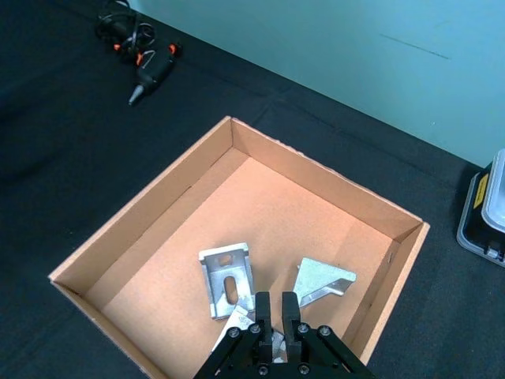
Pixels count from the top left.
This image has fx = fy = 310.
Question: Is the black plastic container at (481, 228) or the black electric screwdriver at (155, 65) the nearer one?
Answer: the black plastic container

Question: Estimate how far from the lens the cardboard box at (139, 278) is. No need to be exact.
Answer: about 25 centimeters

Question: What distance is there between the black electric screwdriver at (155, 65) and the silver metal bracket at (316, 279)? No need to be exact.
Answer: about 31 centimeters

